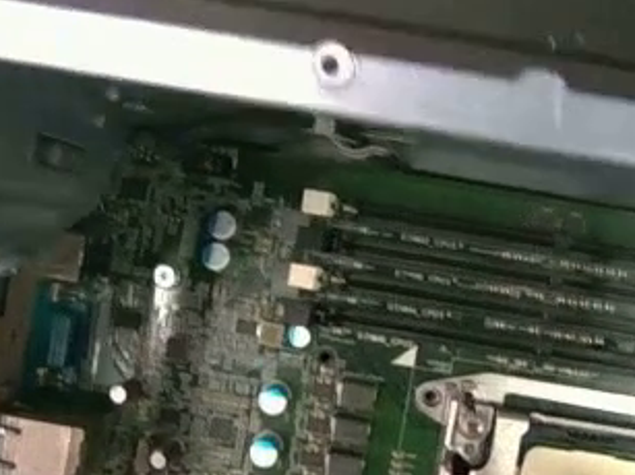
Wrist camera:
> Depth of pixel (x=104, y=240) from the viewer? Use m.
Around 0.245 m.
> Kindly provide the distance between pixel (x=478, y=426) and pixel (x=228, y=29). Use m.
Around 0.171 m.
> how far away is pixel (x=228, y=29) from the camera in this shot
Use m.
Around 0.091 m.
